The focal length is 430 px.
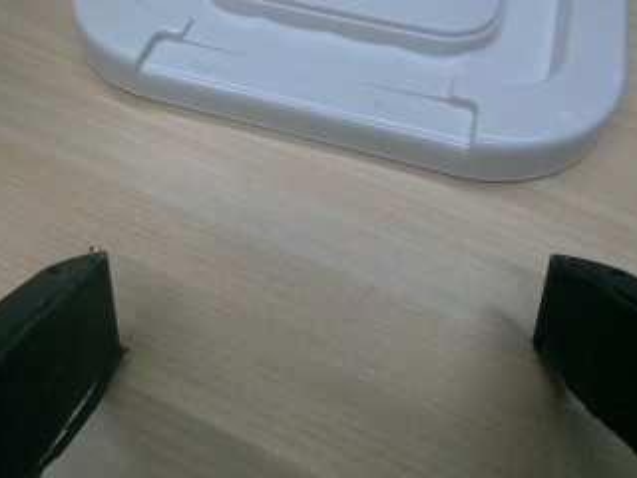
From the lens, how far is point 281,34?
0.133 meters

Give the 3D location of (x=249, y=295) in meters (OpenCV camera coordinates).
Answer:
(-0.016, 0.013, 0.101)

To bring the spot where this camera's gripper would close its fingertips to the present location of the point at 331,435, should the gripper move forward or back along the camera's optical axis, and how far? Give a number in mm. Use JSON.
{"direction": "back", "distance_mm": 24}

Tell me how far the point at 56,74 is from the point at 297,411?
0.407ft

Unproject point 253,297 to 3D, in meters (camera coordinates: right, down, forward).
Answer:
(-0.015, 0.014, 0.101)

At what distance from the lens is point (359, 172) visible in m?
0.119

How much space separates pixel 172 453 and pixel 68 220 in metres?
0.064

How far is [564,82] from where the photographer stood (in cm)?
12.1

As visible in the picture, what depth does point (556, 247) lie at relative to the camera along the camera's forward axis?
0.112 m

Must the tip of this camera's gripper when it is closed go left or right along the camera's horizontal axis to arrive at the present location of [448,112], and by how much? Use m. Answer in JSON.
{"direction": "right", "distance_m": 0.034}

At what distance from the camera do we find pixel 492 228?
0.373ft

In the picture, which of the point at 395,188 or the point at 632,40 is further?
the point at 632,40

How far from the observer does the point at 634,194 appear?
0.121m

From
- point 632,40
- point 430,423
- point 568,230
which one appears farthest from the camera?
point 632,40

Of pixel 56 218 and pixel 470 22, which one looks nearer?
pixel 56 218

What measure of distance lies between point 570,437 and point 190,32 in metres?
0.139

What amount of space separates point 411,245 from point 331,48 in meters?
0.066

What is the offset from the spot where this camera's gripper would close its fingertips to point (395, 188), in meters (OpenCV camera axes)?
(0.020, -0.020, 0.005)

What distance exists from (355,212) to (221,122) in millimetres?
48

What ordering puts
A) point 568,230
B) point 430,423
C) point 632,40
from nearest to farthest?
point 430,423, point 568,230, point 632,40

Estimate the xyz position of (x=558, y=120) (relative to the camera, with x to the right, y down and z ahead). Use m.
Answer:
(0.061, -0.030, 0.115)

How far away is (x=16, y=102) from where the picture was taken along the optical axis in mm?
124

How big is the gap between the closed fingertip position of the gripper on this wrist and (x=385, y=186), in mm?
27

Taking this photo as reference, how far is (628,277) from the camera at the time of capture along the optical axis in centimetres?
7.2

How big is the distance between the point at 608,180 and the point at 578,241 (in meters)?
0.023

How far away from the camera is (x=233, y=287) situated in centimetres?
10.2

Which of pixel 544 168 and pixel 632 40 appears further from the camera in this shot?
pixel 632 40
